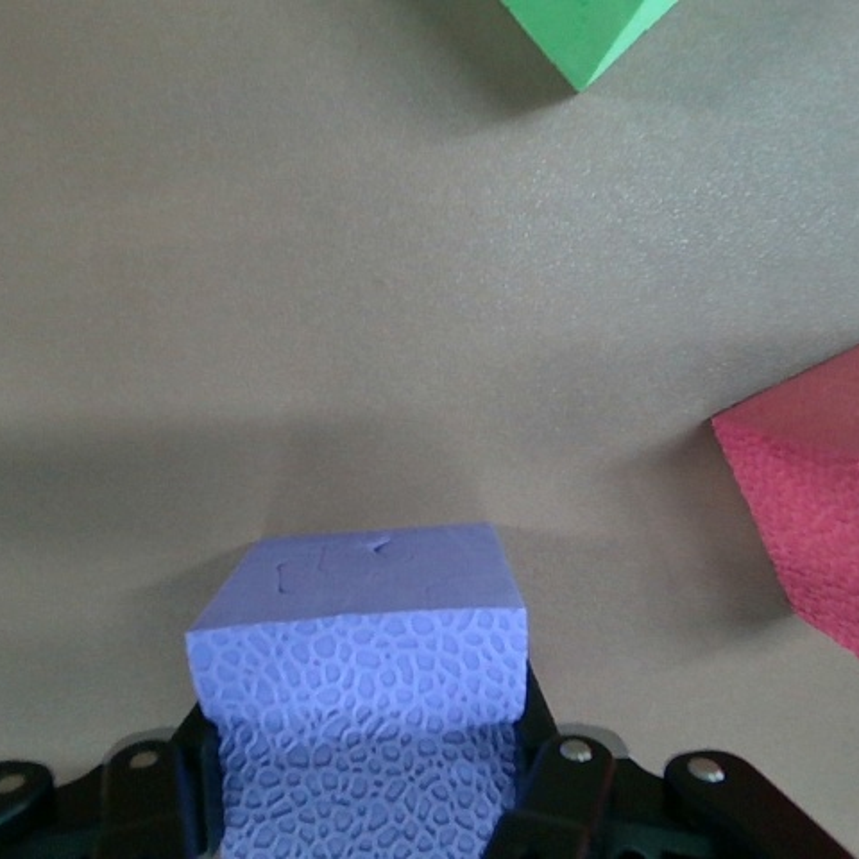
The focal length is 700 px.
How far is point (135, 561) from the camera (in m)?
0.179
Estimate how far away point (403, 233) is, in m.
0.169
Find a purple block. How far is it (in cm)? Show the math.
Location: (357, 661)
Endpoints: (202, 704), (523, 688)
Apparent span = √((523 - 202)² + (704 - 688)²) = 321 px
Real span ≈ 5.7 cm
Distance from the camera = focal length · real span / apparent span = 700 · 5.7 / 321 = 12.4 cm
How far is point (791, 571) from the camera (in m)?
0.172
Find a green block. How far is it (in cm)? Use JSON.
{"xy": [584, 34], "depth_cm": 14.3}
